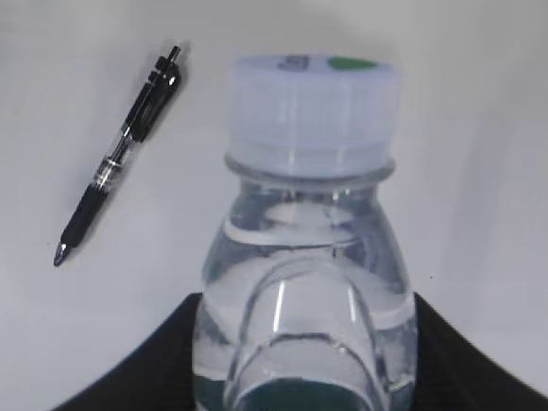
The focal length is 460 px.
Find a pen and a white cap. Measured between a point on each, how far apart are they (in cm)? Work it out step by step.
Pen: at (162, 84), depth ≈ 26.0 cm
White cap: at (312, 115), depth ≈ 27.5 cm
Difference in the image plane ≈ 8.5 cm
Depth difference = 27.5 - 26.0 = 1.5 cm
Straight-line distance = √(difference in the image plane² + depth difference²) = √(8.5² + 1.5²) = 8.6 cm
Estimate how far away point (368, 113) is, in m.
0.273
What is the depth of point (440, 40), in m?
0.268
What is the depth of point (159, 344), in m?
0.091
